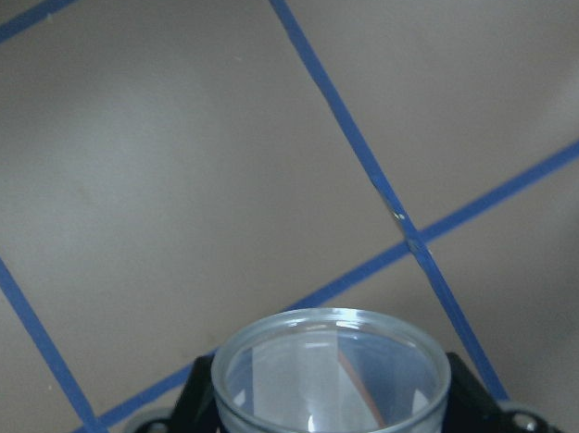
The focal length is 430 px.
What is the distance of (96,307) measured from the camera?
0.261 metres

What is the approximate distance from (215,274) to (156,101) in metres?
0.113

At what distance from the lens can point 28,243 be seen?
25.8 centimetres

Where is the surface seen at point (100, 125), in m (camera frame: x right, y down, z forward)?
(-0.115, -0.055, 0.262)

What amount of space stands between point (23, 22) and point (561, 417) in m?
0.424

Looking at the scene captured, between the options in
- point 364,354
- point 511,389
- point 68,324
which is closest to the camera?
point 364,354

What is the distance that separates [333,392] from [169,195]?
6.20 inches

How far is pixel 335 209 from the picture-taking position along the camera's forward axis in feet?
0.893

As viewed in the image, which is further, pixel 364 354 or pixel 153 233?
pixel 153 233

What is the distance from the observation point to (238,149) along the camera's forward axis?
0.268 metres

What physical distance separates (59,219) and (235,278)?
112 mm

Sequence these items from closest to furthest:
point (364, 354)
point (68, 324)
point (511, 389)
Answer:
point (364, 354) → point (68, 324) → point (511, 389)

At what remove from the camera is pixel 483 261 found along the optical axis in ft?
0.916

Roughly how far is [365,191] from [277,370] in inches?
5.65

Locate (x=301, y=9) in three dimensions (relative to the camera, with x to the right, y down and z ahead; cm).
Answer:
(0.8, -13.1, 27.2)

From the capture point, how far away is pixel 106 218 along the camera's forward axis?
26.2cm

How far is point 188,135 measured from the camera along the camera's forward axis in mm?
266

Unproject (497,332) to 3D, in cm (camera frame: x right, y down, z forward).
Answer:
(13.6, 7.6, 27.9)

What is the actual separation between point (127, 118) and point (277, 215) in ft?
0.357

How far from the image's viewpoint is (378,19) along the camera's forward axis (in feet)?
0.903

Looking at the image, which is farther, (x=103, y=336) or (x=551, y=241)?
(x=551, y=241)

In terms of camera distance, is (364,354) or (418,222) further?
(418,222)

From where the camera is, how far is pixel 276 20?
271 millimetres
